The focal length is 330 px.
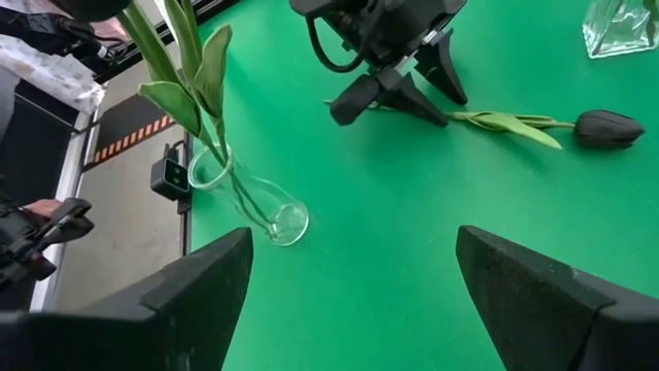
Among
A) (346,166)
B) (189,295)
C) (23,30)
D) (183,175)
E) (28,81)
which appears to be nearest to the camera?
(189,295)

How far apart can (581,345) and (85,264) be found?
251.9cm

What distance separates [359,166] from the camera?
413 mm

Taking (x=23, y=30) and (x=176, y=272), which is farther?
(x=23, y=30)

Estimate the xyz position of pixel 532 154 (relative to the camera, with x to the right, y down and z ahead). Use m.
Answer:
(0.206, -0.031, 0.336)

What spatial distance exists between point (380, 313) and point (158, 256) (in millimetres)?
1774

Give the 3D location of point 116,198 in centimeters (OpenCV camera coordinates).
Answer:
(-138.9, 8.7, 218.9)

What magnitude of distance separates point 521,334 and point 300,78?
0.506m

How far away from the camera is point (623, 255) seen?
272 mm

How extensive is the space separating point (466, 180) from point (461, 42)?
201 millimetres

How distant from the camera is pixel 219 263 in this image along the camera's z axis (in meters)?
0.078

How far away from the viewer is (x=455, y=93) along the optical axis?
1.259 feet

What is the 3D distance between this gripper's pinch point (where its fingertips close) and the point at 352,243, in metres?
0.267

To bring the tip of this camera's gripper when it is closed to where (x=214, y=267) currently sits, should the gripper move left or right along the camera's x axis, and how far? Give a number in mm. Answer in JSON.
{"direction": "left", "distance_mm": 36}

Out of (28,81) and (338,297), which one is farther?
(28,81)

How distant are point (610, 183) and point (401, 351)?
0.241 meters

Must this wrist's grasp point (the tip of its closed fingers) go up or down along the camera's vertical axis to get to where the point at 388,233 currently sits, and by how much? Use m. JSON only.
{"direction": "down", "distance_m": 0.033}

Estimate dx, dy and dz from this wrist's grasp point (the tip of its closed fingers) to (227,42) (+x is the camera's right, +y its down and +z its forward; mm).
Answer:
(-61, -89, 56)

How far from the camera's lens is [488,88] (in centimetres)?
39.0

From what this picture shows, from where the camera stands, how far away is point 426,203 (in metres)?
0.357

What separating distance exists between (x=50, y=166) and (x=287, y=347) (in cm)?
298.0

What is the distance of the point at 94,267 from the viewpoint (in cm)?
197.2

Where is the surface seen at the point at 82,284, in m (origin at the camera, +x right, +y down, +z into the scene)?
(-1.438, 0.584, 1.947)

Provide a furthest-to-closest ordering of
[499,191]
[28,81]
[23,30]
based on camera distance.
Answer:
[28,81], [23,30], [499,191]

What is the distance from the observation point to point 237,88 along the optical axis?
59.2cm

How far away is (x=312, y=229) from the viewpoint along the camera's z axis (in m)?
0.402

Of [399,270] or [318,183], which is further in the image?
[318,183]
